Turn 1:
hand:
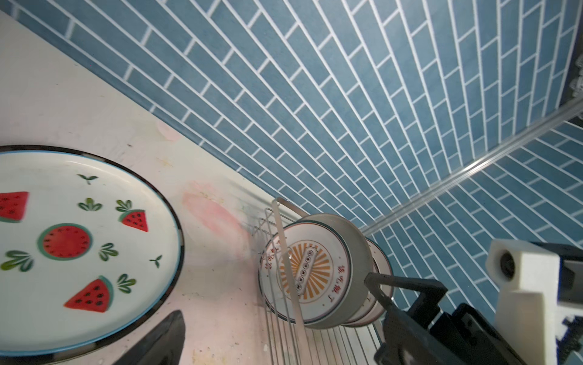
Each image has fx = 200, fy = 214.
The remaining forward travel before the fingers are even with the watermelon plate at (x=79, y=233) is 131 mm.
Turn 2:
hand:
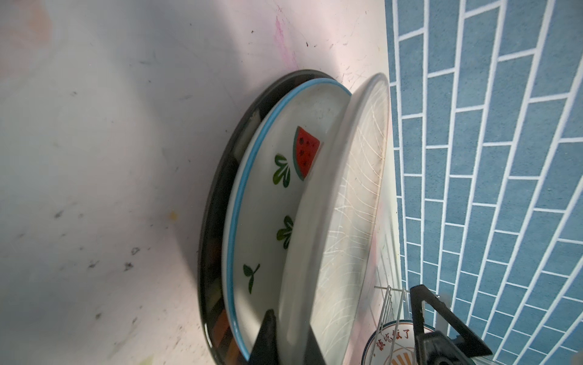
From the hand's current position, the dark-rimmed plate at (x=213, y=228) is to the left.
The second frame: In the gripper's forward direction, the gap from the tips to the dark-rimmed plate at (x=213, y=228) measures 14 mm.
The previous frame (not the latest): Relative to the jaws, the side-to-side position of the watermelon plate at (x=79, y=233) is 228 mm to the left.
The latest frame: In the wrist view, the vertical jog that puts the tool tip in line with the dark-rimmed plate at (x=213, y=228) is 37 mm up.
